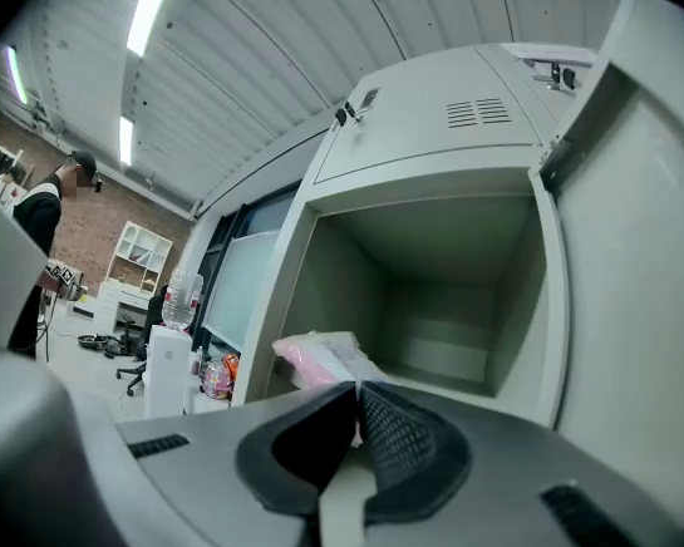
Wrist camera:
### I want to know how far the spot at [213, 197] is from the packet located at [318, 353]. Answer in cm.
~376.3 cm

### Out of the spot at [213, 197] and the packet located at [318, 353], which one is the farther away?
the spot at [213, 197]

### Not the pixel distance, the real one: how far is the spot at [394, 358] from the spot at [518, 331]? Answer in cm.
~35.5 cm

